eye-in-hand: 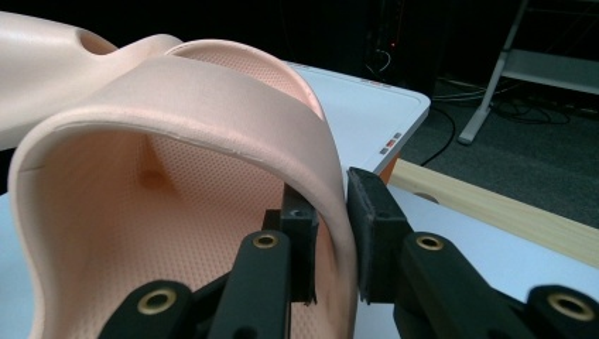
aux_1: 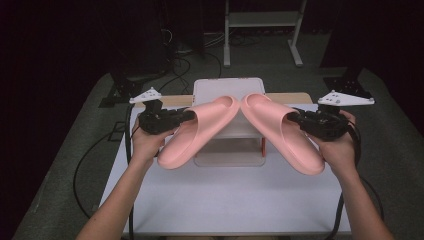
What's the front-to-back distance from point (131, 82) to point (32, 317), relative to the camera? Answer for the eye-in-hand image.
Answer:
approximately 255 mm
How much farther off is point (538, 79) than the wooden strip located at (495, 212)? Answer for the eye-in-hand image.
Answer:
approximately 1167 mm
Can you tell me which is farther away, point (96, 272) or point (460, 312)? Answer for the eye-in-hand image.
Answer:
point (96, 272)
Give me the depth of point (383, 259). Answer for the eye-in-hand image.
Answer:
approximately 74 mm
